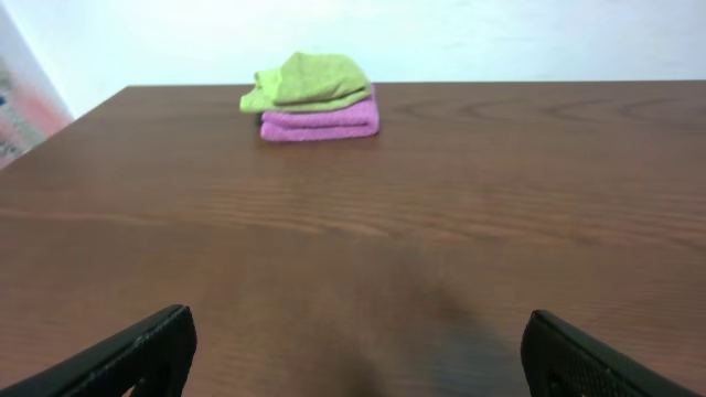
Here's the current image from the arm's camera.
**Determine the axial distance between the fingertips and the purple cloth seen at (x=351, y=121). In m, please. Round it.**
0.39 m

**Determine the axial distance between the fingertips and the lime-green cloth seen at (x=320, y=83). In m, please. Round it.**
0.42 m

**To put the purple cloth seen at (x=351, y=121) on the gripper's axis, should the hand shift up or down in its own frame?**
Down

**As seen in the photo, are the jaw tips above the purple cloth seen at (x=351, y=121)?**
No

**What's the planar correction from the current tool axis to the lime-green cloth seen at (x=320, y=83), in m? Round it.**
Left 0.05 m, then up 0.00 m

